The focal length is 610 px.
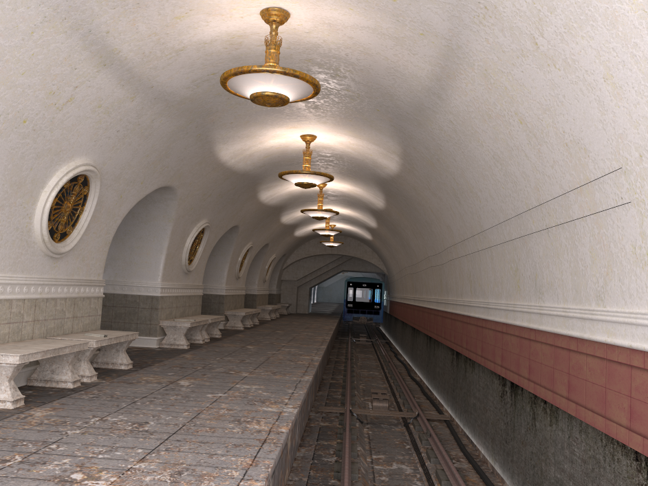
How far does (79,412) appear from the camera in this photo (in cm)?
561

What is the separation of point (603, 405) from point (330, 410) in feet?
23.3

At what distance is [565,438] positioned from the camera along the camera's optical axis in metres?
5.71

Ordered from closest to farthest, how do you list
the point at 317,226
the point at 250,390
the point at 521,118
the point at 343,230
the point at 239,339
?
the point at 521,118 < the point at 250,390 < the point at 239,339 < the point at 317,226 < the point at 343,230

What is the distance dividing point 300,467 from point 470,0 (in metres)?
5.84

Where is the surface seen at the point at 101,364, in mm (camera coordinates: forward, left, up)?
(8468, 3110, -1701)

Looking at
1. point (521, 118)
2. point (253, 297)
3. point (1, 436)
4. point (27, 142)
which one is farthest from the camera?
point (253, 297)

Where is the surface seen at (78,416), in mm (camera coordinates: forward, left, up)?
(5410, 2198, -1555)

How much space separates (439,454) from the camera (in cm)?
846

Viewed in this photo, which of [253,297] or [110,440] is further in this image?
[253,297]

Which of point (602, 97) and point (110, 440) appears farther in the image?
point (110, 440)

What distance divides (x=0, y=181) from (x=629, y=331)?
18.6ft

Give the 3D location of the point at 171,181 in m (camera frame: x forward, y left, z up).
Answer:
(10.06, 2.52, 1.02)

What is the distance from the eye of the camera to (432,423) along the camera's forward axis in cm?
1098

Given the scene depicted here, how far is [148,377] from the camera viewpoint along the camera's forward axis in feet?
25.7

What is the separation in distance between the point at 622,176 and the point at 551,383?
250cm

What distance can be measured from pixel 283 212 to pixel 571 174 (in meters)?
14.6

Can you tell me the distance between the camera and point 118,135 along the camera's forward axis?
7.50m

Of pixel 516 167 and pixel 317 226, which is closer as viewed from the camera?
pixel 516 167

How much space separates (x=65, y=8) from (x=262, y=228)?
562 inches

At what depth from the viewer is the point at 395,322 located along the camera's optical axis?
2730cm

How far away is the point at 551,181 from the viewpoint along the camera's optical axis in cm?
544

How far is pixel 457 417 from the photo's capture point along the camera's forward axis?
1119 cm
